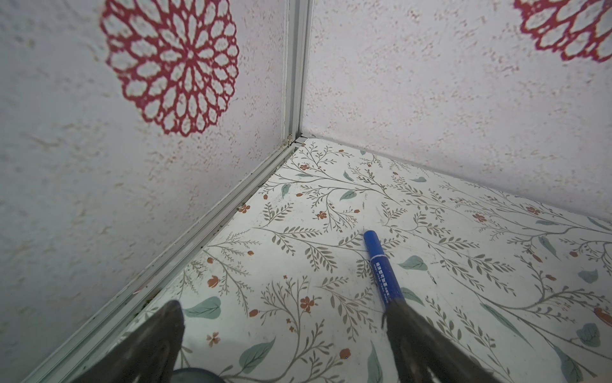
What's the camera's distance to the spot at pixel (155, 146)?
It's roughly 0.239 metres from the lens.
Can you tell how far the blue marker @ (381, 265) is from the camera?
Roughly 0.218 metres.
Which is the far one, the spot at pixel (147, 70) or the spot at pixel (394, 17)?
The spot at pixel (394, 17) is further.
how far between the spot at pixel (259, 146) and the blue marker @ (381, 265)
0.300 metres or so.
Can you tell how far the spot at pixel (70, 263) is from the camera?
That's 0.201 metres.
Out of the spot at pixel (259, 146) and the spot at pixel (394, 218), which is closer in?
The nearer one is the spot at pixel (394, 218).
what is distance of the spot at pixel (142, 227) to the camera
I'd say 0.255 metres.
